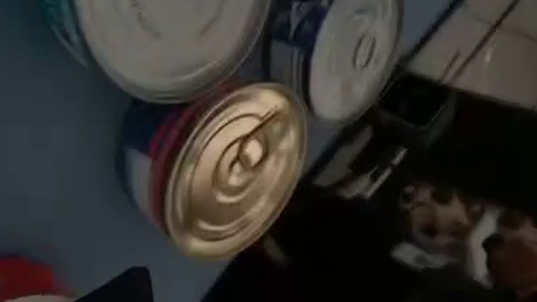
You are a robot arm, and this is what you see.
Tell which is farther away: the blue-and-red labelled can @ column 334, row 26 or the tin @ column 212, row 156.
Looks like the blue-and-red labelled can.
